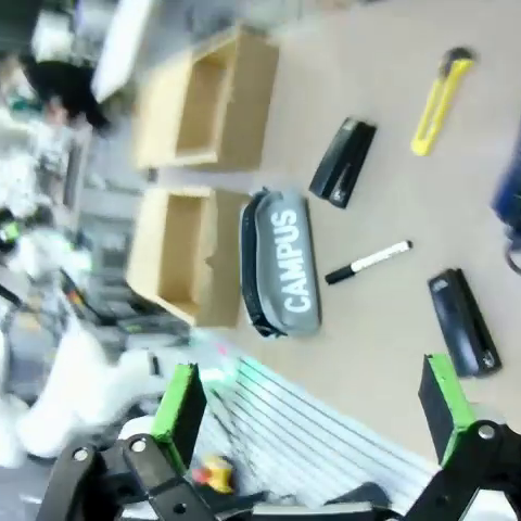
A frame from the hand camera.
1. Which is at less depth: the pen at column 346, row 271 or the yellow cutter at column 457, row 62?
The yellow cutter
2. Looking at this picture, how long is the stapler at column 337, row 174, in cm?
11.1 centimeters
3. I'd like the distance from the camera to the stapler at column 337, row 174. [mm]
494 millimeters
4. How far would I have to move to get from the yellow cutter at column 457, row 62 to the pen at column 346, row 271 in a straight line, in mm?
302 millimeters
